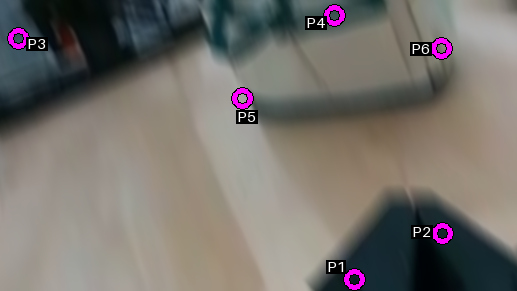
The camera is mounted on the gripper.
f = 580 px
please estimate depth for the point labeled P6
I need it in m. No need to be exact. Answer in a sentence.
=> The camera is 0.39 m from the point labeled P6.
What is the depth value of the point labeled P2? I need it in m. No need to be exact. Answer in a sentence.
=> I'd say 0.08 m.
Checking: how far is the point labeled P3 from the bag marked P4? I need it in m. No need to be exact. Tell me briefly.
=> roughly 3.06 m
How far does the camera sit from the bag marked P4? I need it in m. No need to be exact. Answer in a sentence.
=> I'd estimate 0.36 m.
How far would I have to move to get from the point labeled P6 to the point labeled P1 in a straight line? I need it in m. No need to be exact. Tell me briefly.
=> roughly 0.35 m
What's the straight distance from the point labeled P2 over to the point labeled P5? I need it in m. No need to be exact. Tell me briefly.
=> Best guess: 0.48 m.
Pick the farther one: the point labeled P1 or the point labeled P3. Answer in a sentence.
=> The point labeled P3 lies farther out.
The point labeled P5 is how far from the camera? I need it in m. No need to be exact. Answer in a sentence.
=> I'd estimate 0.56 m.
